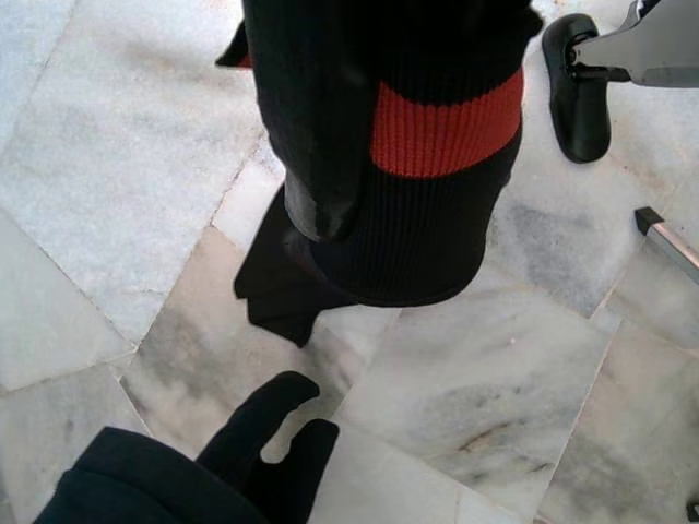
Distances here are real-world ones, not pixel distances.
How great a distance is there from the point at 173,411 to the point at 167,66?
1.687 feet

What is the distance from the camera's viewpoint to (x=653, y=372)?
628mm

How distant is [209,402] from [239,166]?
1.182 feet

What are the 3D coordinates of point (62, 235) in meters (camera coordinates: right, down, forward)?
(-0.432, -0.052, 0.657)

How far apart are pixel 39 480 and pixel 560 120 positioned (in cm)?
96.0

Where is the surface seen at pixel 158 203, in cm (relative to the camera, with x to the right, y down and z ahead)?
(-27.9, -9.7, 64.2)

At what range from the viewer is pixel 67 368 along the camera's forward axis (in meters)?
0.679

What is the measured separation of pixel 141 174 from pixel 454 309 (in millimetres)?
499

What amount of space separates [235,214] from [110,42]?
11.92 inches

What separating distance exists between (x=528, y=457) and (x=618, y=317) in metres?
0.248

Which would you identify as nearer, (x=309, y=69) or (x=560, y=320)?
(x=309, y=69)

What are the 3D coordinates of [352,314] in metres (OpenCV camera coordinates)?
(0.006, 0.067, 0.644)

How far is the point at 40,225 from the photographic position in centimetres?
65.7

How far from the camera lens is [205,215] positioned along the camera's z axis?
2.097ft

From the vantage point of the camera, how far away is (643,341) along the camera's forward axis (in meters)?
0.622

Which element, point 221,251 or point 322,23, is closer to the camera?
point 322,23

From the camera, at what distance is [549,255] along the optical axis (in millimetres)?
615

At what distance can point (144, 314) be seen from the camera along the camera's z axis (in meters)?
0.662

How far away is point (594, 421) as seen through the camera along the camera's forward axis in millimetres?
642

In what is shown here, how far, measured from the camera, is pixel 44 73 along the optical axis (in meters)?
0.632

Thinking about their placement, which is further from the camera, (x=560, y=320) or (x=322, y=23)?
(x=560, y=320)
